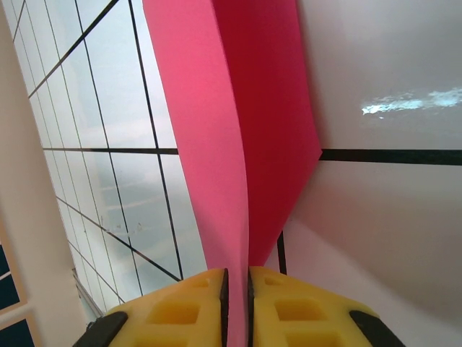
1. How far must the arm move sideways so the gripper is aligned with the paper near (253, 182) (centimetres)?
Right 0.5 cm.
2. Robot self-check: advance 3 cm in gripper direction; still short of the paper?
No.
